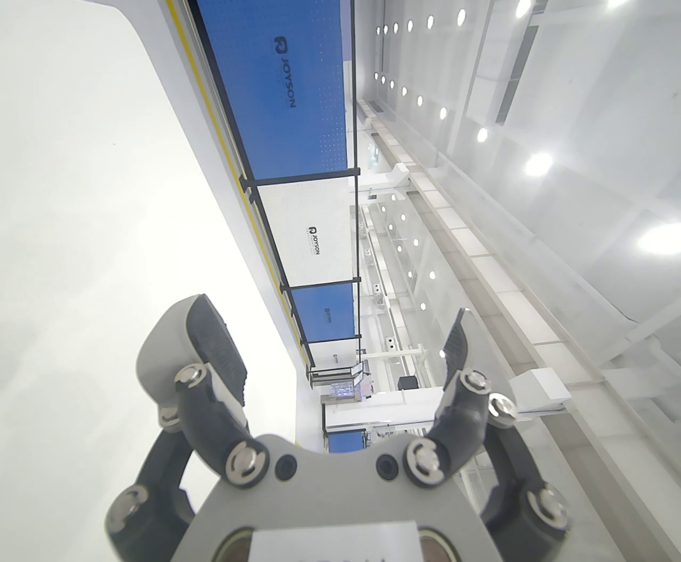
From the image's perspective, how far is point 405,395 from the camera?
5.022 m

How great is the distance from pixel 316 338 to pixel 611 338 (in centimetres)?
373.0

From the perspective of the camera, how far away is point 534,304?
3.725 metres

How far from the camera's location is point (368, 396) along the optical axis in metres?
5.096

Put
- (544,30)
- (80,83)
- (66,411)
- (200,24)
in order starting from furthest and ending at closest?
1. (544,30)
2. (200,24)
3. (80,83)
4. (66,411)

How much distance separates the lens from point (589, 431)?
2.816 meters

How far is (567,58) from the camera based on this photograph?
2.736m

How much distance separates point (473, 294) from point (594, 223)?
2.095 metres

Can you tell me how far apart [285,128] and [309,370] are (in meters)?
3.438

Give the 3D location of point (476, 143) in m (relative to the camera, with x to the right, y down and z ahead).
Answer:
(2.585, -2.840, 4.407)

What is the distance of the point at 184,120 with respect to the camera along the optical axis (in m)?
1.368

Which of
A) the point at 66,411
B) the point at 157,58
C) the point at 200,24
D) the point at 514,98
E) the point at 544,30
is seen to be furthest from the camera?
the point at 514,98

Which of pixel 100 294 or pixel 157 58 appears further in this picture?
pixel 157 58

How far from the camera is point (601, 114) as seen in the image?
249.2 centimetres

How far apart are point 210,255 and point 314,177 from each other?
2013mm

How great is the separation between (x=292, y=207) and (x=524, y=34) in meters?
4.322

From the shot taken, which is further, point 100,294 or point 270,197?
point 270,197

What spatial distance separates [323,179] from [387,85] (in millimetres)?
8150

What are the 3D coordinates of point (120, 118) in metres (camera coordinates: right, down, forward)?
(-0.229, -0.188, 0.247)

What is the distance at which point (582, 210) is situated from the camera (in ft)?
9.430

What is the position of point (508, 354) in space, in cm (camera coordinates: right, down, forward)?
(292.6, 98.3, 407.0)

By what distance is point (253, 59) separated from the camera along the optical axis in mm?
1641

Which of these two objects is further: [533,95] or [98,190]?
[533,95]
